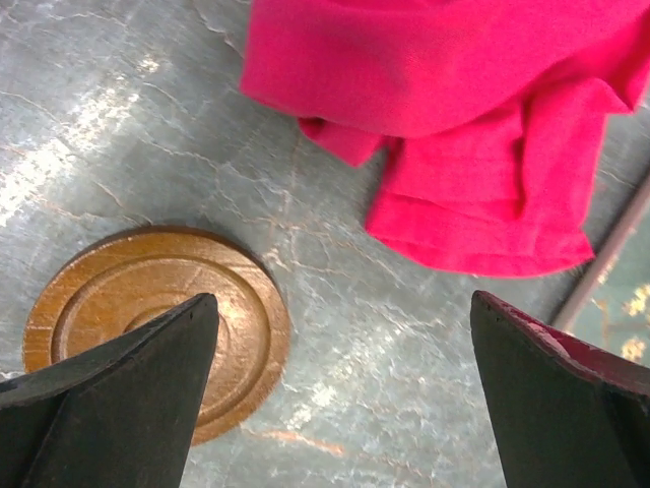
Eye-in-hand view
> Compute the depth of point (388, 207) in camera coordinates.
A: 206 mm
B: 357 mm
A
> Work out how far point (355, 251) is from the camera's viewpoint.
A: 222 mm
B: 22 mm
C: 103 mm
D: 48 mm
A
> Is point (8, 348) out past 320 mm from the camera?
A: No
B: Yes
A
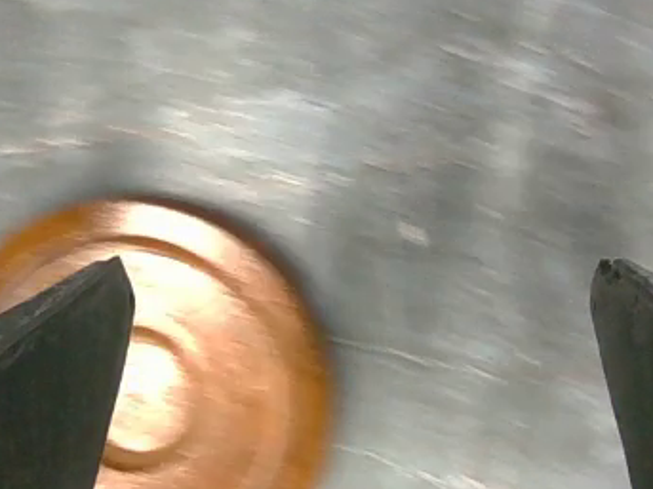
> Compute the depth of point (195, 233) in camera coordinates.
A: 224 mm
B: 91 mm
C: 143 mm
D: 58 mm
A
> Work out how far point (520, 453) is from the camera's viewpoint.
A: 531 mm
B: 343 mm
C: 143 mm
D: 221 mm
D
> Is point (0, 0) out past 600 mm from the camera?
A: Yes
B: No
B
